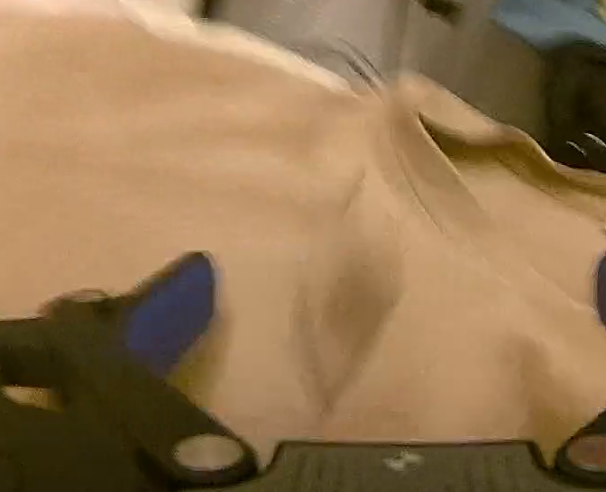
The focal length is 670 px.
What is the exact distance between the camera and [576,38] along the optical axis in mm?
884

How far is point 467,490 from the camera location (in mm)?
57

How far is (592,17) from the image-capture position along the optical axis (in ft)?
3.044

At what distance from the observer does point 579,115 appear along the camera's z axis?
78.0cm

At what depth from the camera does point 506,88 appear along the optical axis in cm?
95.1

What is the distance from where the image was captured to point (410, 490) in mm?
58

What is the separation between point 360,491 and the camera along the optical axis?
0.191 ft
